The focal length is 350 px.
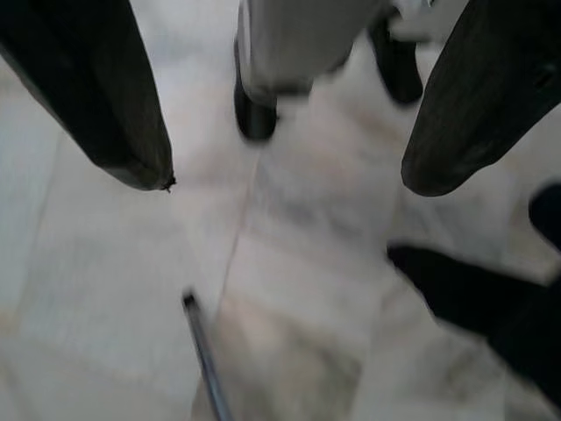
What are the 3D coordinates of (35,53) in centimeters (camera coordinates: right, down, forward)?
(-5.6, -3.7, 7.9)

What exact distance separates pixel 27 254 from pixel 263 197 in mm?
421

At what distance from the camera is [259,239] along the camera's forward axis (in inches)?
25.37

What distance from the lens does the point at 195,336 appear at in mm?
525

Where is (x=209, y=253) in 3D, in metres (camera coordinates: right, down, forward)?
(-0.130, 0.066, 0.633)

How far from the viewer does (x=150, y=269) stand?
0.623m

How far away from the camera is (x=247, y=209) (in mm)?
636

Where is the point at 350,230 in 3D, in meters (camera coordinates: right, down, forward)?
(0.132, 0.025, 0.672)

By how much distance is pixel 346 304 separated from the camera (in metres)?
0.686

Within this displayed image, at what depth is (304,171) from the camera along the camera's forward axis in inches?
25.45

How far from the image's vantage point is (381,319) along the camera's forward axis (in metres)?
0.708

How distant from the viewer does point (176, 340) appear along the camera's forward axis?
2.096ft

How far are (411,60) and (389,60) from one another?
4.2cm

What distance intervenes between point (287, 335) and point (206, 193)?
310mm

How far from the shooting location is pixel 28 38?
0.242 ft

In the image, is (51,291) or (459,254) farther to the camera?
(459,254)

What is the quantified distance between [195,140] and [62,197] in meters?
0.248

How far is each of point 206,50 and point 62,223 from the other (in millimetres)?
390

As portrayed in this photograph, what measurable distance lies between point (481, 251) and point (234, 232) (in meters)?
0.536
